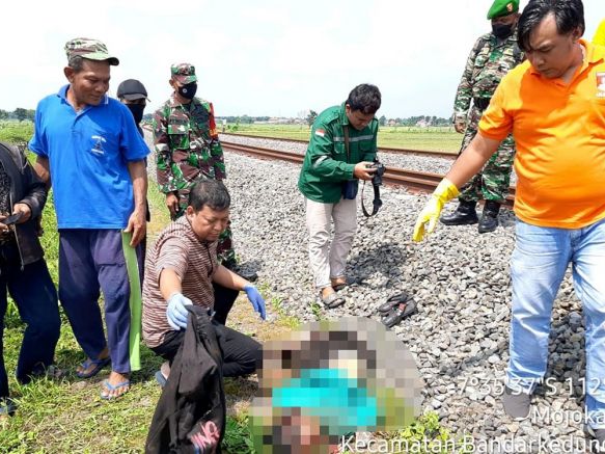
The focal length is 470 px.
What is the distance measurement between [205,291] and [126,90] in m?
2.90

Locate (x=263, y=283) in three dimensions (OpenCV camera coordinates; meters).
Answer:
(-0.48, 0.68, 5.71)

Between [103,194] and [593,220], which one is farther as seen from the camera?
[103,194]

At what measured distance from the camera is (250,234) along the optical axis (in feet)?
24.5

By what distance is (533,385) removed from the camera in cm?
286

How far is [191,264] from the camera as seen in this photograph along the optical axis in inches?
124

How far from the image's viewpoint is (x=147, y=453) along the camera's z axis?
2.22 metres

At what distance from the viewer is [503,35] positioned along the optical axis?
5042mm

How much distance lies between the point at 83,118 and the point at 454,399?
3140mm

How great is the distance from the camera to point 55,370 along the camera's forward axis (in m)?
3.80

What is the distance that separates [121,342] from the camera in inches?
140

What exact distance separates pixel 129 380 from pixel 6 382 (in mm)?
825

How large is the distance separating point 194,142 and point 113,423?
3073mm

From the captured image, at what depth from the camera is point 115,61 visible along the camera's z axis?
326 centimetres

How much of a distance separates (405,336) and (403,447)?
1.07m

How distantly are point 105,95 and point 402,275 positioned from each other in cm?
304

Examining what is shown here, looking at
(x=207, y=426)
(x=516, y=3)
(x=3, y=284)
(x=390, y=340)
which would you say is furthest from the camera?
(x=516, y=3)

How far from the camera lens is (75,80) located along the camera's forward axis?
3.21m

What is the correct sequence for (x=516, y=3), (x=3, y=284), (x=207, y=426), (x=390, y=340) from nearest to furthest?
(x=207, y=426), (x=390, y=340), (x=3, y=284), (x=516, y=3)

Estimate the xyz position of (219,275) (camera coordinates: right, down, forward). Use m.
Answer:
(-0.62, 0.36, 3.52)

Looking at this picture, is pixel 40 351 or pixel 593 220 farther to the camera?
pixel 40 351

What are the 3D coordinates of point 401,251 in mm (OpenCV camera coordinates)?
(1051, 265, 5010)

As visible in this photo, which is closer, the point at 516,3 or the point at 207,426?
the point at 207,426
